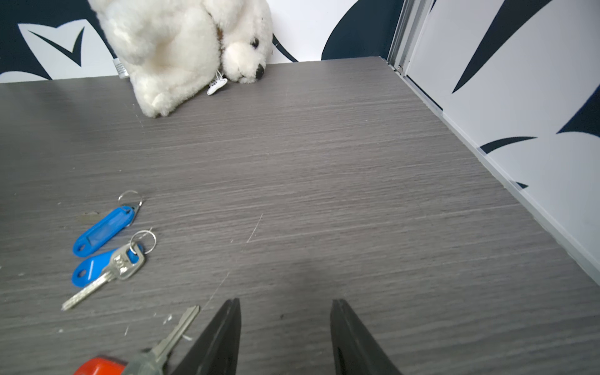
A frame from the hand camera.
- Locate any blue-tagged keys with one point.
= 104,230
